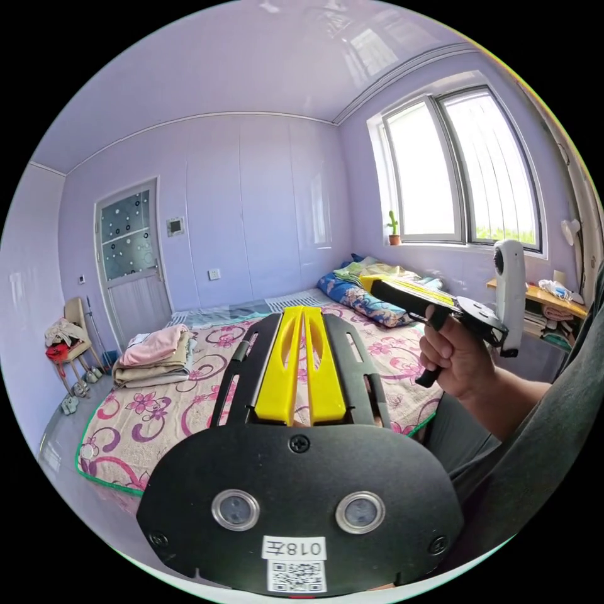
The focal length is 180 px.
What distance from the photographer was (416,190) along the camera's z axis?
50.03 inches

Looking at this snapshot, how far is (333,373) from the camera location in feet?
0.251

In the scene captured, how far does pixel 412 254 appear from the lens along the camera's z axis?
1.453 meters

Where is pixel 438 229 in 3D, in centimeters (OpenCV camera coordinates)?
(118.9, -68.4, 121.5)

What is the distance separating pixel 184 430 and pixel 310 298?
159.3cm

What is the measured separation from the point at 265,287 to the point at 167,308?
1.174 m

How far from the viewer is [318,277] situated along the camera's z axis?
86.39 inches

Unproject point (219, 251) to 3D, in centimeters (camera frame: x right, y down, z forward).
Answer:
(-90.8, -59.8, 172.1)

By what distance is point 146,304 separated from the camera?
5.030 ft

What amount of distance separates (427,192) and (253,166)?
182.3 centimetres

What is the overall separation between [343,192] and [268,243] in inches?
48.15

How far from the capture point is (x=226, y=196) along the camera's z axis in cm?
158.1

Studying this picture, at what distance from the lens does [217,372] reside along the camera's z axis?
0.733 m

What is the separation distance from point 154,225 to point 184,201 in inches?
16.61

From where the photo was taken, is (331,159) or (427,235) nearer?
(427,235)

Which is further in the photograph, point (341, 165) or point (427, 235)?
point (341, 165)

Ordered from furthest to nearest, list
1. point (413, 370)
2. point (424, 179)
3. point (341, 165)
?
point (341, 165)
point (424, 179)
point (413, 370)

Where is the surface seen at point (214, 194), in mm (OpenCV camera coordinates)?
(-967, -1210, 1525)

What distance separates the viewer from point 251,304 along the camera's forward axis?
1784 millimetres

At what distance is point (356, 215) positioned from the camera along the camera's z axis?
2.056 m

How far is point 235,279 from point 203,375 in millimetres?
1344

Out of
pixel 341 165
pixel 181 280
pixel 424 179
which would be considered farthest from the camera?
pixel 341 165
